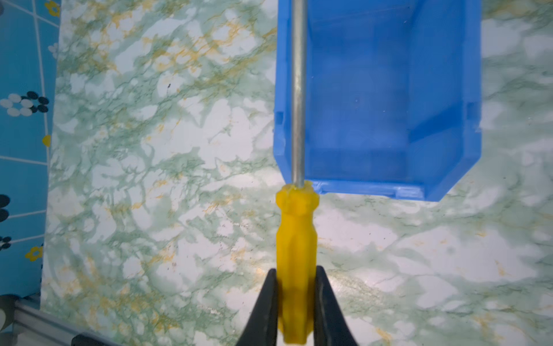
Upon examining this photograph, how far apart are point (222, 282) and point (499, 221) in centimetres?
37.0

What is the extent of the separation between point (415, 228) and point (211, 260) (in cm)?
29.7

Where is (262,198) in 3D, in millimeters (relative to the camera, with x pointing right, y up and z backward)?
(-38, -43, -292)

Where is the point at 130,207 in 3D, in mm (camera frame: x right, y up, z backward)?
(-298, -69, -364)

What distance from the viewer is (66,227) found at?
411mm

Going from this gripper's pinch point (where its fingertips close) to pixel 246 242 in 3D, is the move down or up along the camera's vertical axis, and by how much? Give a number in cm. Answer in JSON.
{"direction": "down", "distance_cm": 5.7}

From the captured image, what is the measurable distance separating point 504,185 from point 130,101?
58.3cm

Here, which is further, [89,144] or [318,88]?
[89,144]

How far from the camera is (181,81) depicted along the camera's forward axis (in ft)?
1.11

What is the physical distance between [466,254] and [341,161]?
0.570 ft

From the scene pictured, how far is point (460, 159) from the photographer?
0.455ft

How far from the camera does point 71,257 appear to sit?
0.40m

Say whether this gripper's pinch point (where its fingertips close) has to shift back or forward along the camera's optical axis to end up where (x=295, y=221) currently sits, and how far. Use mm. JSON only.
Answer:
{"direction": "back", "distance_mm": 18}

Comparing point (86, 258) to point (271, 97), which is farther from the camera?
point (86, 258)

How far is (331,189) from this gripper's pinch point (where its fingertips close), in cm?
13.1

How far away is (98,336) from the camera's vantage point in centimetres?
37.6

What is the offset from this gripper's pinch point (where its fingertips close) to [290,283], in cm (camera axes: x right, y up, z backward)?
(0.2, 0.6, 1.5)

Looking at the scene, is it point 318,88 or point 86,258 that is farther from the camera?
point 86,258

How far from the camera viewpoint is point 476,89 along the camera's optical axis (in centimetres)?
13.5

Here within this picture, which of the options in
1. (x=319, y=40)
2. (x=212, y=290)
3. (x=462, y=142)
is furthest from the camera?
(x=212, y=290)

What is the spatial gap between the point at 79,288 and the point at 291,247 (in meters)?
0.57

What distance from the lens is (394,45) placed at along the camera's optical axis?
24.9cm

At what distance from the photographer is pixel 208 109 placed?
0.32m

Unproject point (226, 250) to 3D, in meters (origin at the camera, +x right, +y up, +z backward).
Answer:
(-0.098, -0.122, -0.306)

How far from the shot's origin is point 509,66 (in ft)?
0.72

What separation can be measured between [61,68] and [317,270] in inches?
25.98

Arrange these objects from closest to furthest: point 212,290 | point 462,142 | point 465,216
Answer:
point 462,142, point 465,216, point 212,290
